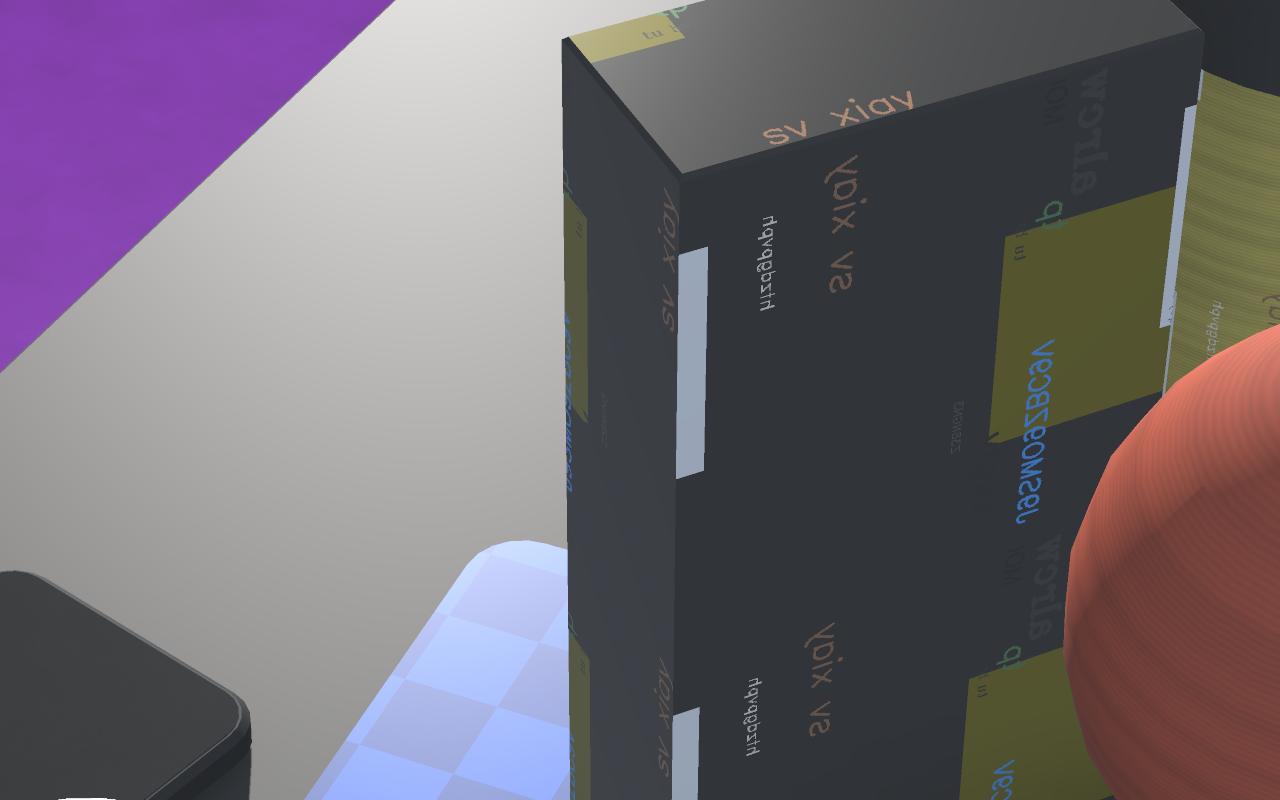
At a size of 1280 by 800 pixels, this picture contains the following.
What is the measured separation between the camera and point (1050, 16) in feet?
1.859

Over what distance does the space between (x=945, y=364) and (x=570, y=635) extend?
0.094m

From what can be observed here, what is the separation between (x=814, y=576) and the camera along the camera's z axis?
597 mm

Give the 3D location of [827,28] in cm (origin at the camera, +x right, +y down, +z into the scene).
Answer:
(2.8, -5.6, 56.4)

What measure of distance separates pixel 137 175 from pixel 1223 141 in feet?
5.826

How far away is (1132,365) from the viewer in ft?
1.974

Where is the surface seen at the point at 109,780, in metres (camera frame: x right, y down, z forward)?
(-0.098, 0.070, 0.691)

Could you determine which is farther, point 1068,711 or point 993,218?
point 1068,711

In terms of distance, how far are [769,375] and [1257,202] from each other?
0.355ft

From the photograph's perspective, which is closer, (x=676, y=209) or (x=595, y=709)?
(x=676, y=209)

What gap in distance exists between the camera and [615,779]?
638 mm

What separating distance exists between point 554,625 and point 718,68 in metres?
0.205

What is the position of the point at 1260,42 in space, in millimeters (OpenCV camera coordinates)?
(101, -58, 609)

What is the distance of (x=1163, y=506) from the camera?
31.6 cm

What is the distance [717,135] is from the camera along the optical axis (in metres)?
0.542

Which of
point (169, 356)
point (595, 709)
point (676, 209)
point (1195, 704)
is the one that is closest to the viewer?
point (1195, 704)

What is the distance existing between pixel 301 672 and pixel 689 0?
0.810ft

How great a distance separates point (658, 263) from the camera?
0.552m

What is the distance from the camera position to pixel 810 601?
0.601 meters

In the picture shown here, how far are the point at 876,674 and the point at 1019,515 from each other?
36 millimetres

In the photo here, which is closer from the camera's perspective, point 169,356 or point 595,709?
point 595,709

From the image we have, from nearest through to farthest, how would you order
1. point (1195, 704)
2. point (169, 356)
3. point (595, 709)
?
point (1195, 704), point (595, 709), point (169, 356)

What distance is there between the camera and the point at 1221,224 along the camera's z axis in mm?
634
